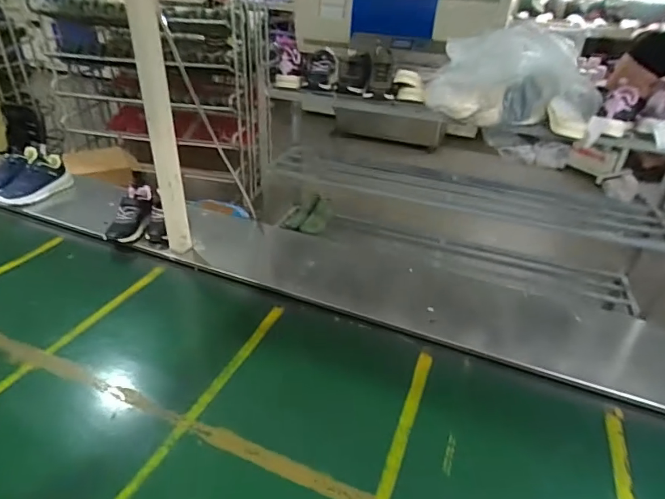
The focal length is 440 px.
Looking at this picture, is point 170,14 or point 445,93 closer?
point 445,93

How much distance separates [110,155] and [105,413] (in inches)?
57.49

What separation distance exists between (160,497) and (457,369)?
0.585 meters

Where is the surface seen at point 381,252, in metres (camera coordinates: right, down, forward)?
(0.210, 0.011, 1.872)

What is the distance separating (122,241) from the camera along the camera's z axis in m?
1.143

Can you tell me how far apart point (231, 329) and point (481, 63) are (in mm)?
881

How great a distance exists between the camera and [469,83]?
105.3 centimetres

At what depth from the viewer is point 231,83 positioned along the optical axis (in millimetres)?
2129

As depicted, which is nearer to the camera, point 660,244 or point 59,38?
point 660,244

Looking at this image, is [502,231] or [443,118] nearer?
[443,118]

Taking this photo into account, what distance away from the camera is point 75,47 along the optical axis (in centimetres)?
227.3

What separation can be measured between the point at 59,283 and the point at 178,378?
37.5 cm

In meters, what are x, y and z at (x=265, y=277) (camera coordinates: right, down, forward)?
(-0.216, 0.088, 1.400)

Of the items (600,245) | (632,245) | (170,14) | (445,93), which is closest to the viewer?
(445,93)

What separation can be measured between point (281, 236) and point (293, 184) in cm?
29.1

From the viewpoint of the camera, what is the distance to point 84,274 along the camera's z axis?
1113mm

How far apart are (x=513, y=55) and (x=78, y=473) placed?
114.7 centimetres

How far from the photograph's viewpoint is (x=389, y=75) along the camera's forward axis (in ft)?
3.837

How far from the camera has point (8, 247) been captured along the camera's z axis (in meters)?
1.249

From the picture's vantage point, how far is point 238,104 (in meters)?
2.204

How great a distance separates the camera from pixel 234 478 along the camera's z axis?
2.177 ft

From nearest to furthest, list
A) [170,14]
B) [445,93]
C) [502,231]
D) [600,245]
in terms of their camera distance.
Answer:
[445,93] < [600,245] < [502,231] < [170,14]

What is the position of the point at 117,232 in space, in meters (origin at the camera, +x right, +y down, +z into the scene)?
(-0.574, -0.045, 1.172)
